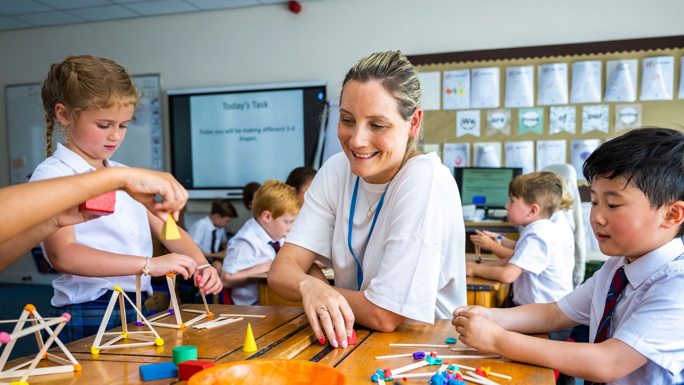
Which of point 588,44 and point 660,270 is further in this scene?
point 588,44

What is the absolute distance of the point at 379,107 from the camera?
1569 millimetres

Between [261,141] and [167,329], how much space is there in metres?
4.45

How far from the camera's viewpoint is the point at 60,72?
179 cm

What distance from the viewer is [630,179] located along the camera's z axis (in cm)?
129

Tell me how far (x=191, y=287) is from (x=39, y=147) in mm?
3994

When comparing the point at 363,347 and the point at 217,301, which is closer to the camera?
the point at 363,347

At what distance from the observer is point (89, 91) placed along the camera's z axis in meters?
1.73

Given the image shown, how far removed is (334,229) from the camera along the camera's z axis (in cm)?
179

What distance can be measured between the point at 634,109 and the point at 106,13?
5.40 metres

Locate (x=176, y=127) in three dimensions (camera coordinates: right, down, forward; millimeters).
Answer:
(-1771, -696, 6124)

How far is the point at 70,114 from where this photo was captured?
5.89 feet

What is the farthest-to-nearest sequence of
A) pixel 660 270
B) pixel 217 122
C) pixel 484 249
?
pixel 217 122
pixel 484 249
pixel 660 270

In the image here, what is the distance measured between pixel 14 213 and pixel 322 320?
28.4 inches

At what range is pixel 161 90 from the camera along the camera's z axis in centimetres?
621

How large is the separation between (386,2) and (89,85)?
419 cm

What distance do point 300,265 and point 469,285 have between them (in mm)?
940

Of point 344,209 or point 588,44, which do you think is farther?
point 588,44

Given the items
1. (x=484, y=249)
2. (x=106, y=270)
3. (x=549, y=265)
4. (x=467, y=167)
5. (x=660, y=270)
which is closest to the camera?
(x=660, y=270)

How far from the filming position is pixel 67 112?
180cm

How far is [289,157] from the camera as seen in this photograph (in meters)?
5.80

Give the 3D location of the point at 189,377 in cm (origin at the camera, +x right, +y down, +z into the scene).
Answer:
(-30, 36, 109)

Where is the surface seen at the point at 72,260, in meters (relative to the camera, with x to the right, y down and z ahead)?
(-0.76, 0.19, 1.62)
